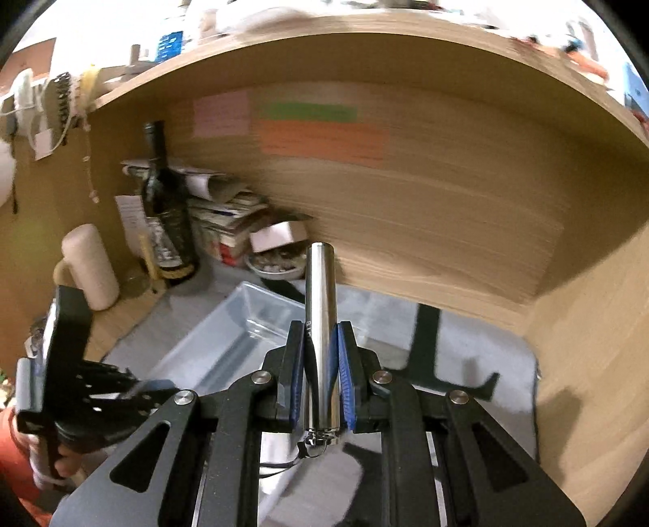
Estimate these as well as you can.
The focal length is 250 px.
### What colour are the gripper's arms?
The gripper's arms are black.

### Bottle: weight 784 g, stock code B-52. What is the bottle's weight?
784 g

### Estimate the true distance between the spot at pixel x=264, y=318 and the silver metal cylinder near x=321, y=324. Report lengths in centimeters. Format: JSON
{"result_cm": 22.5}

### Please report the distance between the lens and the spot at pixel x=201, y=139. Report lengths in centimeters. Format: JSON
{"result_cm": 42.9}

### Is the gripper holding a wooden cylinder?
No, the cylinder in the gripper is shiny metal.

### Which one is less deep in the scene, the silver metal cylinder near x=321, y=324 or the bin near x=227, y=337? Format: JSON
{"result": "silver metal cylinder"}

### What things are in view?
A dark bottle, a metal cylinder held in a gripper, a clear plastic bin, a pale mug, a stack of papers and a wooden shelf are in view.

